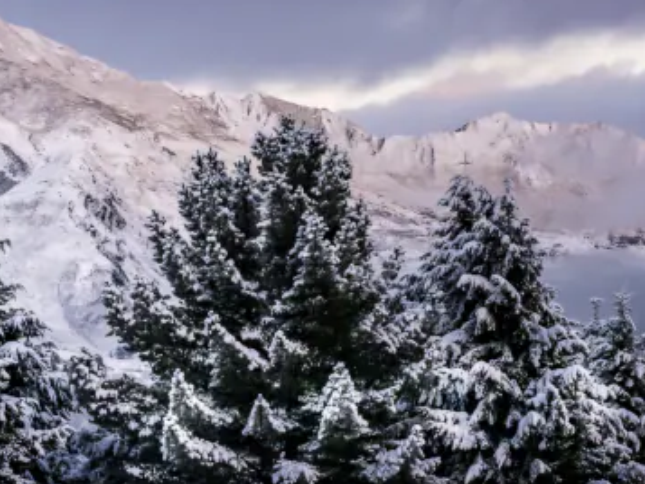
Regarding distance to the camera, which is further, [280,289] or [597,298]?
[597,298]

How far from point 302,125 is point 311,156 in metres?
1.03

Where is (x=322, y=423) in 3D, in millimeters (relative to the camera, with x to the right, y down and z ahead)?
(61, 3116, 14860)

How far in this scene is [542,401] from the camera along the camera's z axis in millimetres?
15708

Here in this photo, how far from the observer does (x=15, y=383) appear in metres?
21.8

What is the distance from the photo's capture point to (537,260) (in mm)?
16772

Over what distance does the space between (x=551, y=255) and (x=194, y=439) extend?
7.93m

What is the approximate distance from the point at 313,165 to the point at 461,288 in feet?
14.8

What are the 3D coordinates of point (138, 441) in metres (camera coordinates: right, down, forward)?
(-4.31, 4.77, 21.52)

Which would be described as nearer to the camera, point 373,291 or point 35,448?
point 373,291

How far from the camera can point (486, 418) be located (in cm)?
1658

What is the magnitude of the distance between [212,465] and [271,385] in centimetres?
182

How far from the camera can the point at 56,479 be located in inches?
913

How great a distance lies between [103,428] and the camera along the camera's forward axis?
2334 centimetres

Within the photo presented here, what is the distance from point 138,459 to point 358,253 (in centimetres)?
788

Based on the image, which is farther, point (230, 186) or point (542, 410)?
point (230, 186)

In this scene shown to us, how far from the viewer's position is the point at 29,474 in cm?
2143

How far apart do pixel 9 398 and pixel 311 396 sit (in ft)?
24.8

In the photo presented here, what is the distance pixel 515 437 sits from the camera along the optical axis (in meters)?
16.1

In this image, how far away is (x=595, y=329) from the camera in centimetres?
2270

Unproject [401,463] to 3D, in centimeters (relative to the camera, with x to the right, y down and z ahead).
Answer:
(151, 405, 1565)
